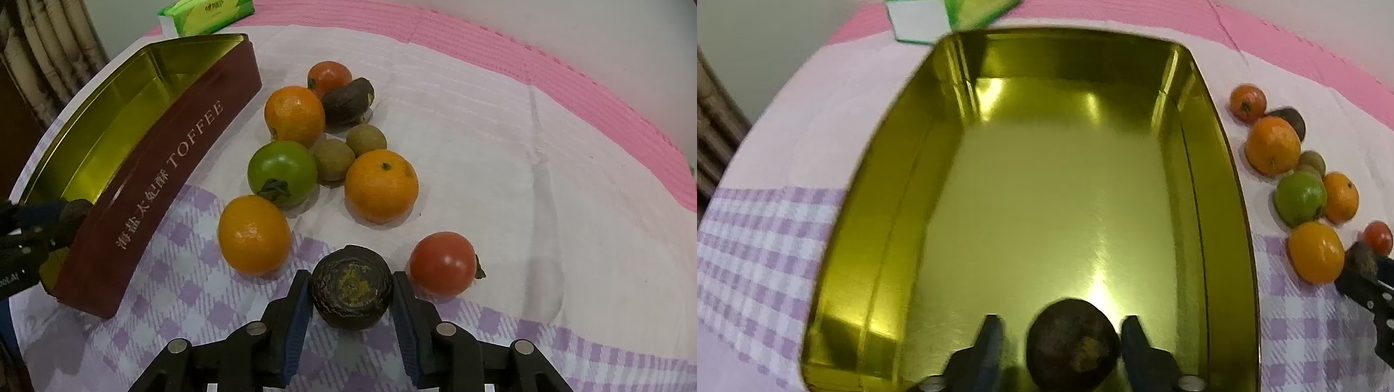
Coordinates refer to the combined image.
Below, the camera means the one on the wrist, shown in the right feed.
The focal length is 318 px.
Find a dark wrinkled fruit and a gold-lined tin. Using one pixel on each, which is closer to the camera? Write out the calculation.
Dark wrinkled fruit: pixel (1072, 347), depth ≈ 10.9 cm
Gold-lined tin: pixel (1208, 111), depth ≈ 15.3 cm
Compare the depths: 10.9 < 15.3
Closer: dark wrinkled fruit
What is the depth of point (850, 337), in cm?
12.2
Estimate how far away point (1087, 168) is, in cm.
18.7
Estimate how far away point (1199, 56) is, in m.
0.26
